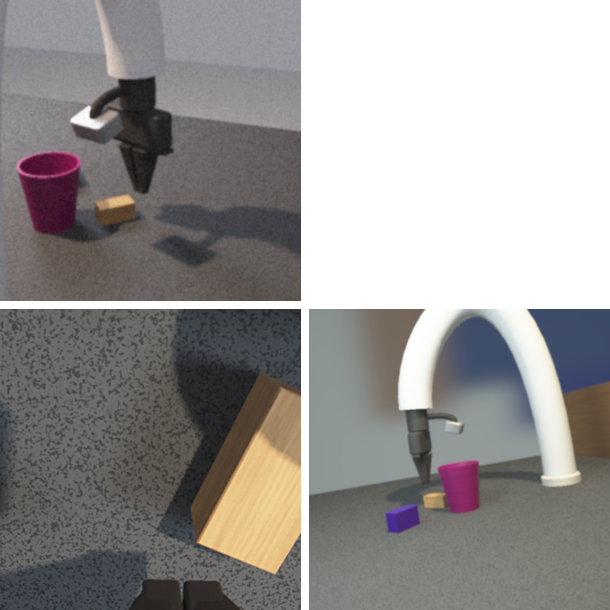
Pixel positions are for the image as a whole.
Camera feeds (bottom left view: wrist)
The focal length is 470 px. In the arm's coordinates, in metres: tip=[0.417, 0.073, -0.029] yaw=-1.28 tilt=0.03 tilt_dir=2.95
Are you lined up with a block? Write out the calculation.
Block: at (272, 473)
Where the gripper would land: (174, 524)
Gap right in the picture ≈ 0.026 m
Gap up in the picture ≈ 0.031 m
Picture right, in the arm's axes = (cos(yaw), sin(yaw)) = (cos(-1.28), sin(-1.28)) = (0.287, -0.958)
Picture up, in the arm's axes = (-sin(yaw), cos(yaw)) = (0.958, 0.287)
Move = gap right × picture right + gap up × picture up = 0.026 × (0.287, -0.958) + 0.031 × (0.958, 0.287) = (0.037, -0.016) m
Target = tip + move = (0.417, 0.073) + (0.037, -0.016) = (0.454, 0.057) m
Distance to move = √(0.037² + (-0.016)²) = 0.040 m
Lined up (within 0.02 m)? 0.040 ≥ 0.02, so no
